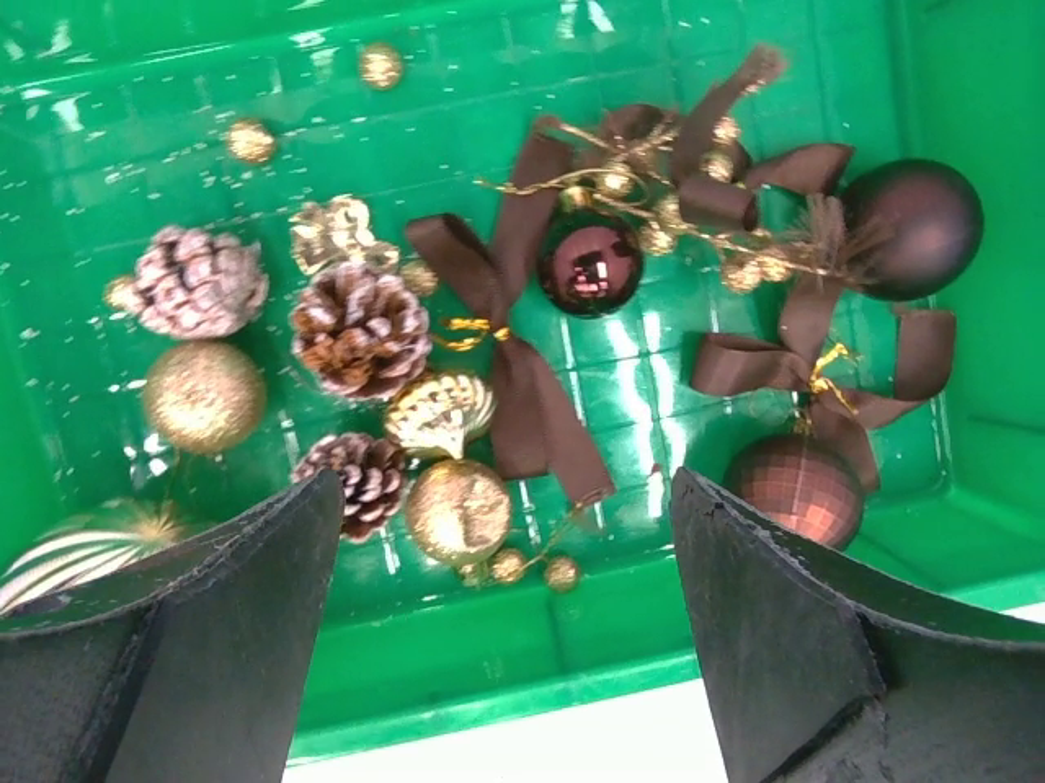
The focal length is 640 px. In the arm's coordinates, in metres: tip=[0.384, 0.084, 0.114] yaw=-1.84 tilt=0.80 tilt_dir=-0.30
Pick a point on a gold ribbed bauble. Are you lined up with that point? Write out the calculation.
Gold ribbed bauble: pixel (204, 387)
Going straight down, the gripper lands at: (502, 437)
Error right in the image ≈ -0.096 m
Error up in the image ≈ 0.019 m
Image right, in the arm's axes = (cos(yaw), sin(yaw)) = (cos(-1.84), sin(-1.84)) = (-0.266, -0.964)
Image up, in the arm's axes = (-sin(yaw), cos(yaw)) = (0.964, -0.266)
Move = error right × image right + error up × image up = -0.096 × (-0.266, -0.964) + 0.019 × (0.964, -0.266) = (0.044, 0.087) m
Goal = tip + move = (0.384, 0.084) + (0.044, 0.087) = (0.428, 0.171) m
Length of the move = √(0.044² + 0.087²) = 0.097 m
Lined up (within 0.02 m)? 0.097 ≥ 0.02, so no
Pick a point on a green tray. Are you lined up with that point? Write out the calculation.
Green tray: pixel (124, 90)
Going straight down, the gripper lands at: (502, 437)
Error right in the image ≈ -0.132 m
Error up in the image ≈ 0.120 m
Image right, in the arm's axes = (cos(yaw), sin(yaw)) = (cos(-1.84), sin(-1.84)) = (-0.266, -0.964)
Image up, in the arm's axes = (-sin(yaw), cos(yaw)) = (0.964, -0.266)
Move = error right × image right + error up × image up = -0.132 × (-0.266, -0.964) + 0.120 × (0.964, -0.266) = (0.151, 0.095) m
Goal = tip + move = (0.384, 0.084) + (0.151, 0.095) = (0.535, 0.179) m
Length of the move = √(0.151² + 0.095²) = 0.178 m
Lined up (within 0.02 m)? 0.178 ≥ 0.02, so no
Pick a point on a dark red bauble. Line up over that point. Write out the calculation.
Dark red bauble: pixel (931, 207)
Going straight down, the gripper lands at: (502, 437)
Error right in the image ≈ 0.134 m
Error up in the image ≈ 0.076 m
Image right, in the arm's axes = (cos(yaw), sin(yaw)) = (cos(-1.84), sin(-1.84)) = (-0.266, -0.964)
Image up, in the arm's axes = (-sin(yaw), cos(yaw)) = (0.964, -0.266)
Move = error right × image right + error up × image up = 0.134 × (-0.266, -0.964) + 0.076 × (0.964, -0.266) = (0.038, -0.149) m
Goal = tip + move = (0.384, 0.084) + (0.038, -0.149) = (0.422, -0.065) m
Length of the move = √(0.038² + (-0.149)²) = 0.154 m
Lined up to begin with (within 0.02 m)? 0.154 ≥ 0.02, so no
